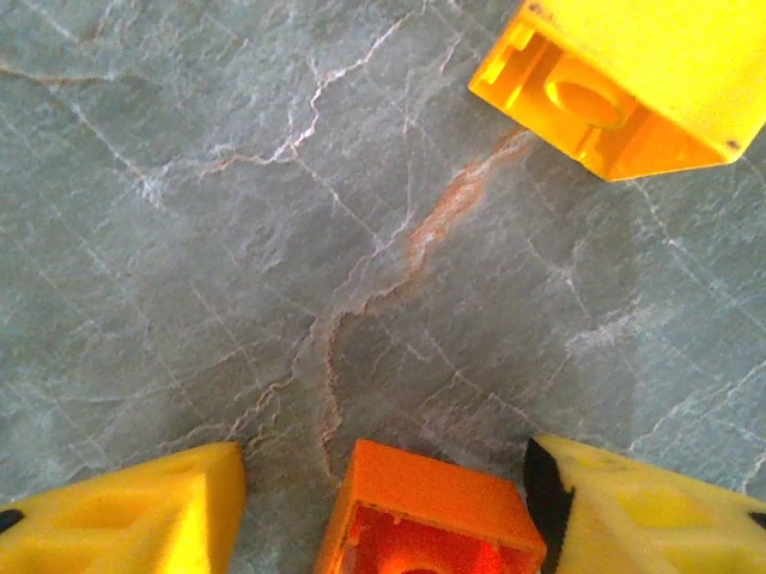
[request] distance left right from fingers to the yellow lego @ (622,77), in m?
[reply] 0.028 metres to the right
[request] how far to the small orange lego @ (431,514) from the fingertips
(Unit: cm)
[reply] 2.0 centimetres
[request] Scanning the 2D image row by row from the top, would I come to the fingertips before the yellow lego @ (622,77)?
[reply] no
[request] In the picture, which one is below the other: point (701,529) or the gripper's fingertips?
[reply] point (701,529)
